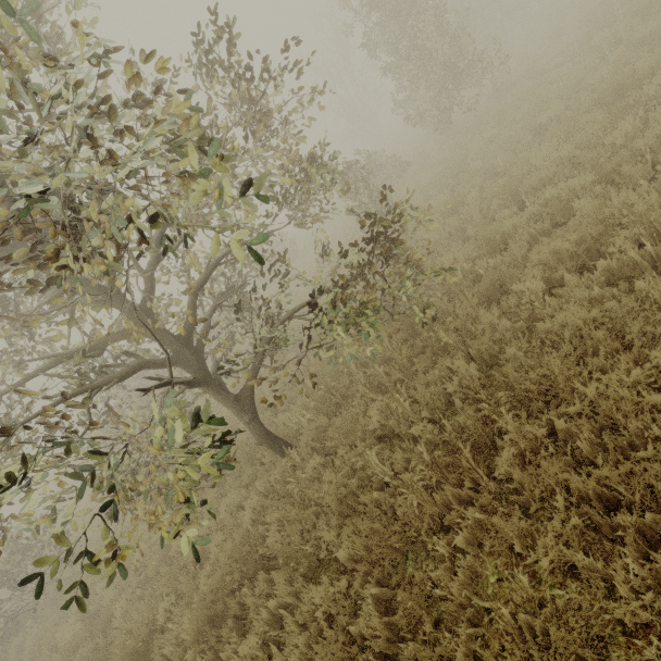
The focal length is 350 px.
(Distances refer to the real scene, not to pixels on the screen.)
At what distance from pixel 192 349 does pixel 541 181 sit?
7.25 meters

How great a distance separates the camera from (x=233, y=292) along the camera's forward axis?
6.89 m

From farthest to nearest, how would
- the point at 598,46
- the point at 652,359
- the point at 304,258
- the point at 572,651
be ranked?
the point at 304,258 → the point at 598,46 → the point at 652,359 → the point at 572,651

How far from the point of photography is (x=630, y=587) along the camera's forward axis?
2.46m

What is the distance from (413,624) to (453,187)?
11.0m

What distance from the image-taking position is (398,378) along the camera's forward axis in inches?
227

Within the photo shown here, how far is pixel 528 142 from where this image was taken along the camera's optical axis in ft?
29.5

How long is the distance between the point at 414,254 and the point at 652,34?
27.3 feet

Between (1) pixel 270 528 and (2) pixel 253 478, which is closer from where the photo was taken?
(1) pixel 270 528

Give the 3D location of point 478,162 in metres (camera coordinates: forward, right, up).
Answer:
(10.13, 4.26, 4.83)

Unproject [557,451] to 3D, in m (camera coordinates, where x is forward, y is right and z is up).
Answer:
(3.53, 2.28, -1.22)

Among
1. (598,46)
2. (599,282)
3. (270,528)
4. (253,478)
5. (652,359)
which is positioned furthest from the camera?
(598,46)

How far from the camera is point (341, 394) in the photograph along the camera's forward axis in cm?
698

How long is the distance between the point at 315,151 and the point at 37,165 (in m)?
4.65

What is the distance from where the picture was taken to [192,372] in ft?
18.5

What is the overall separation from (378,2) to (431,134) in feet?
26.2

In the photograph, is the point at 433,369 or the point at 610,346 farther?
the point at 433,369

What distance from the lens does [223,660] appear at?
15.6 feet

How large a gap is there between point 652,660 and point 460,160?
492 inches

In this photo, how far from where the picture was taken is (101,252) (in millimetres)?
2209

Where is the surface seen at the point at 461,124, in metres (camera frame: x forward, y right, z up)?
(14.95, 5.54, 8.74)

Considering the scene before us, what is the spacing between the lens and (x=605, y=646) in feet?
8.17

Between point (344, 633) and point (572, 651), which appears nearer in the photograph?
point (572, 651)
